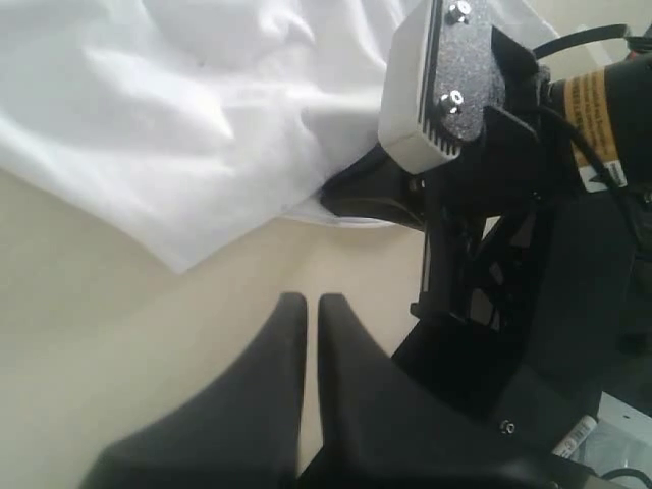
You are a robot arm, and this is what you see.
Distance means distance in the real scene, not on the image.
How far apart, point to point, are the spot at pixel (637, 423) and the spot at pixel (62, 229)?
Answer: Approximately 571 millimeters.
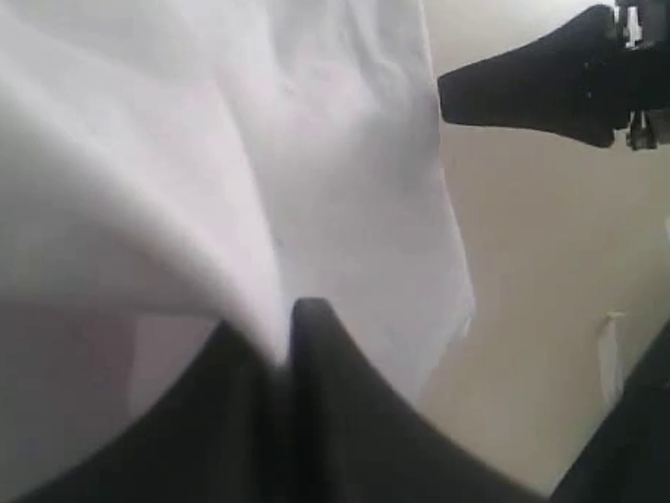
How far apart, point to point, are the spot at pixel (370, 500) and the spot at pixel (597, 189)?
Answer: Approximately 383 millimeters.
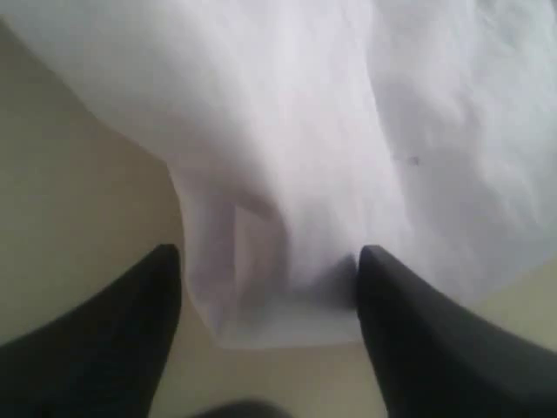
How far apart, point to point, are the spot at pixel (44, 84) and the spot at pixel (57, 168)?
Answer: Approximately 29 millimeters.
